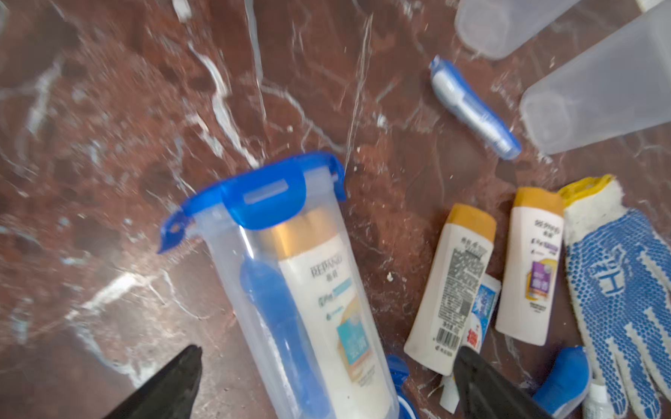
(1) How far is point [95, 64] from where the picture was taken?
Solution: Around 17.6cm.
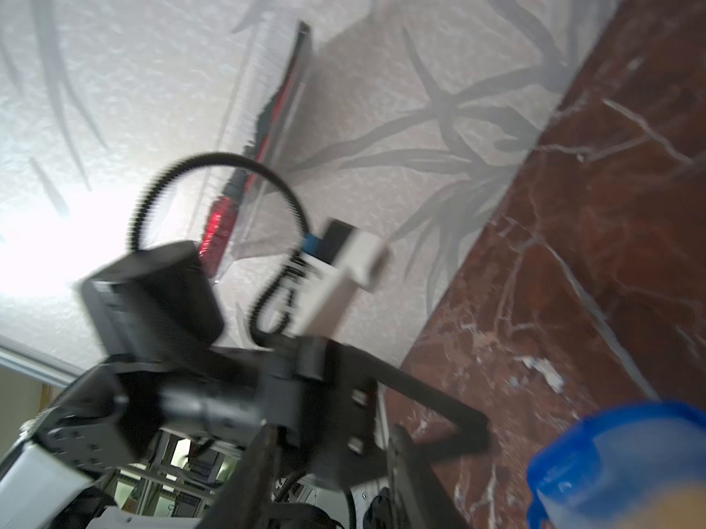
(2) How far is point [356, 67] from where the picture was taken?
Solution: Around 44.6cm.
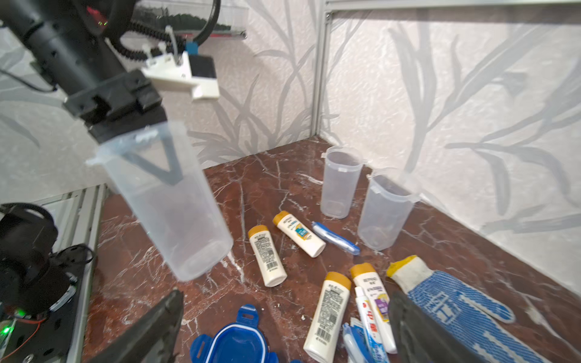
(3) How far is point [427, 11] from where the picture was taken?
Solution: Around 44.1cm.
